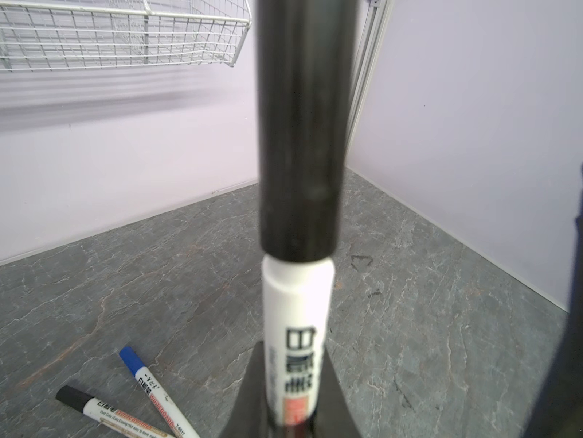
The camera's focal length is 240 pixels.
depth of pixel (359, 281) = 423 millimetres
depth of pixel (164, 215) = 470 millimetres
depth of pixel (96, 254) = 387 millimetres
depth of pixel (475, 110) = 510 millimetres
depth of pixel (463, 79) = 513 millimetres
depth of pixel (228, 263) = 412 millimetres
